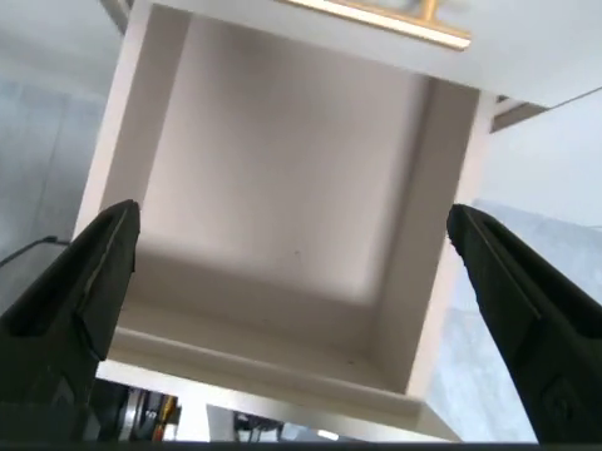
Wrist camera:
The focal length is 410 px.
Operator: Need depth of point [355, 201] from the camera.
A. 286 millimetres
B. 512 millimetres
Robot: B
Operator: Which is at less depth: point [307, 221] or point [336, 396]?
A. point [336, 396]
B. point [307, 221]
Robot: A
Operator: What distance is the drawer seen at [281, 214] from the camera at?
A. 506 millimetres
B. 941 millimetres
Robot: A
